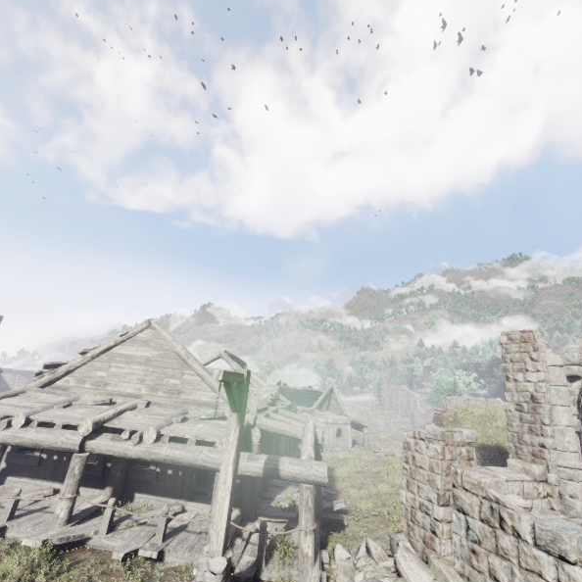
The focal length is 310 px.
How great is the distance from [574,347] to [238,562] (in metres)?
14.5

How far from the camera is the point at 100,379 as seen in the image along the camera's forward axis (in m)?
12.2

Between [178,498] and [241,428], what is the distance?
593cm

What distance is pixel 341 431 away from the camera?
32.2m

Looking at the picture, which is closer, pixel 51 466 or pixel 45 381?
pixel 51 466

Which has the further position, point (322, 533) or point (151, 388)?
point (151, 388)

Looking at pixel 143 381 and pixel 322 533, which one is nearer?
pixel 322 533

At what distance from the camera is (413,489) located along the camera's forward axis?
7.99 meters

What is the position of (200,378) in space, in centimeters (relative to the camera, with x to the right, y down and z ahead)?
(-341, 337, 1179)

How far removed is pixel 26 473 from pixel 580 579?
15.2 meters

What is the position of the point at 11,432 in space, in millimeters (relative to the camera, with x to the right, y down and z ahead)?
(-8294, 4257, 9353)

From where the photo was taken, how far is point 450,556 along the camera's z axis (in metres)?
6.98

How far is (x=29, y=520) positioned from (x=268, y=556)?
6599 mm

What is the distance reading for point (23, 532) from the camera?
26.7 feet

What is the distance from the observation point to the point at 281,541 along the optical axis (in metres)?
8.89

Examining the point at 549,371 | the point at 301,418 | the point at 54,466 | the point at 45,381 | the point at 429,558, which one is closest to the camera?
the point at 429,558

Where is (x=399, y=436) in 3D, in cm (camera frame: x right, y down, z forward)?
(1423, 1933, 4037)

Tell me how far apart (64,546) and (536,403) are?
14.2m

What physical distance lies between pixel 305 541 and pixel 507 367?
8.85 metres

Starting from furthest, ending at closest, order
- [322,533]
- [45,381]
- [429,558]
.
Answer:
[45,381]
[322,533]
[429,558]

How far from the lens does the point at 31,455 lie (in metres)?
11.1

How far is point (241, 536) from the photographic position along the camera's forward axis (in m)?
8.97

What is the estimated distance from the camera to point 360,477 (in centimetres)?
1565
